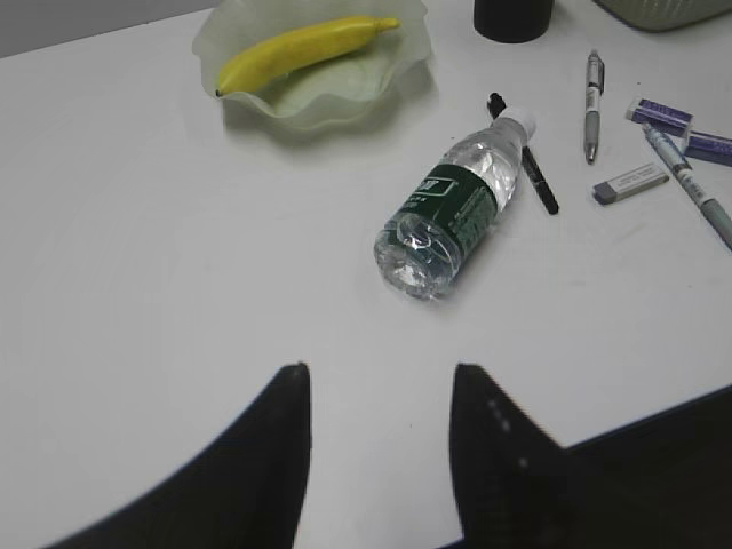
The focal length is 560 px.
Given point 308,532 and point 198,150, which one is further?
point 198,150

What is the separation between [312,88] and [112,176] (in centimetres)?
19.7

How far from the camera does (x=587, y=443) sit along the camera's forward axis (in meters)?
0.34

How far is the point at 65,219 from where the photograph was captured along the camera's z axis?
1.530 ft

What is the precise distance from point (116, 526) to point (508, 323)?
342 millimetres

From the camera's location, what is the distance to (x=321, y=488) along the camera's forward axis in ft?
1.08

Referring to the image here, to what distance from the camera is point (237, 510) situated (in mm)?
68

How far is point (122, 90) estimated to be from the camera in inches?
22.06

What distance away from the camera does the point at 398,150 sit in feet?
1.59

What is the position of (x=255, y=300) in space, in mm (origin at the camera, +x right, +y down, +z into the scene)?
(-81, 35, 408)

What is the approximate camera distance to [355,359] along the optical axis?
37.5cm

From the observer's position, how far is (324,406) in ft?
1.17

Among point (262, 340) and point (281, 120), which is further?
point (281, 120)

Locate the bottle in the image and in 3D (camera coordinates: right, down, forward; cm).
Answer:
(452,212), at (5.5, -2.6, 36.2)

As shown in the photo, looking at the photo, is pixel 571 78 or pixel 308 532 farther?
pixel 571 78

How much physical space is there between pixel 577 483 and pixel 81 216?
47.5 centimetres

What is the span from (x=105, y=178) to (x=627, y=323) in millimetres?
429

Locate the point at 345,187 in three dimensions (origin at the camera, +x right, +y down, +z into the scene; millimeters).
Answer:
(-17, -54, 465)
